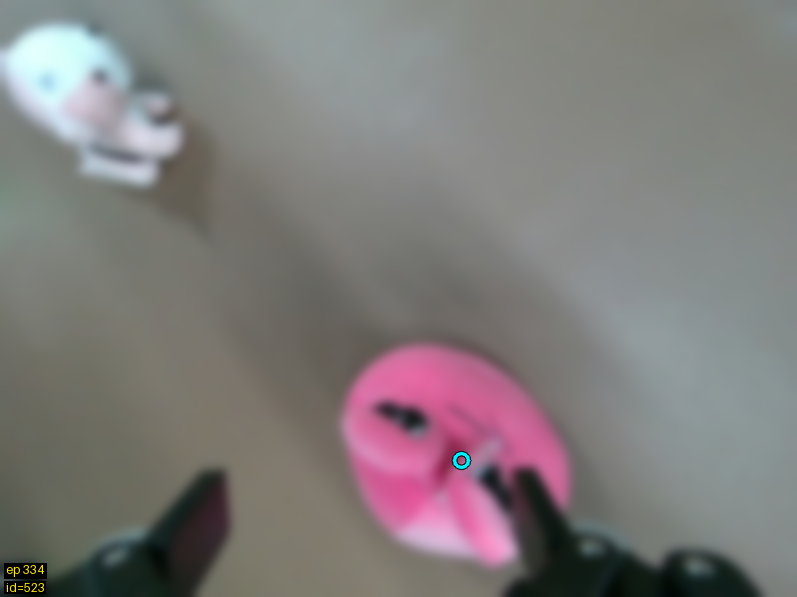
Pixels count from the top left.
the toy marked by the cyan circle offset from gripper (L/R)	4.7 centimetres right
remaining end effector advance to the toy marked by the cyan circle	11.6 centimetres
